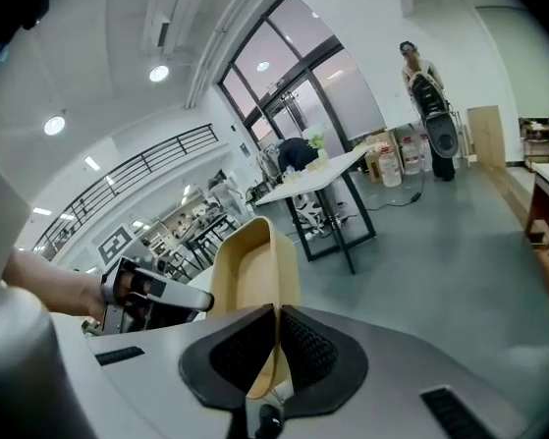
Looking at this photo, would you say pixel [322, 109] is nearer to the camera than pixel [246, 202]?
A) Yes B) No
A) Yes
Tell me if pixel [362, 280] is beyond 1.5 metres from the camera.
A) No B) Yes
A) No
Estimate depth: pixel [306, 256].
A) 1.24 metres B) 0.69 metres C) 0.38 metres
A) 1.24 metres
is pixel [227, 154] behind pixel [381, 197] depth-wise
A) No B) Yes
B) Yes
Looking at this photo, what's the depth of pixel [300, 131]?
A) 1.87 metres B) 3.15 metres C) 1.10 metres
B) 3.15 metres
